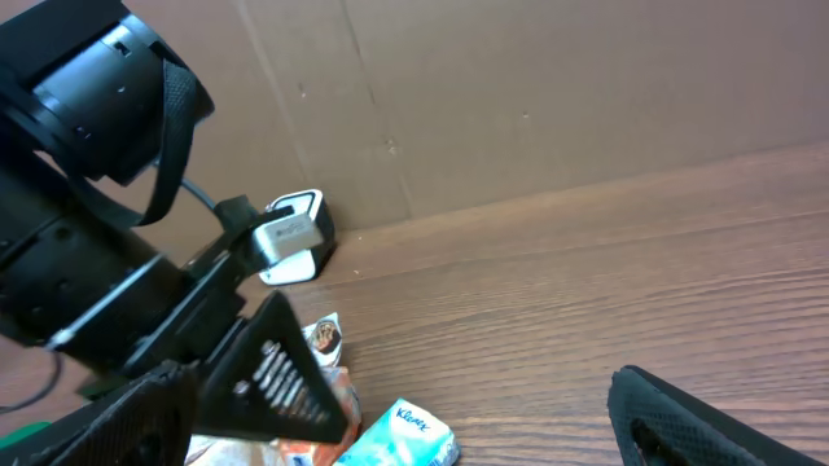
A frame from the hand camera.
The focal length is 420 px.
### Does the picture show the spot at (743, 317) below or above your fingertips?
above

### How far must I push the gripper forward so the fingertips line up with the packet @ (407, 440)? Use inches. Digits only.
4.6

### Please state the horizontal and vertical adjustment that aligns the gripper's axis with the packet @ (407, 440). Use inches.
left by 0.1 / down by 6.4

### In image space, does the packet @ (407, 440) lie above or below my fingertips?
below

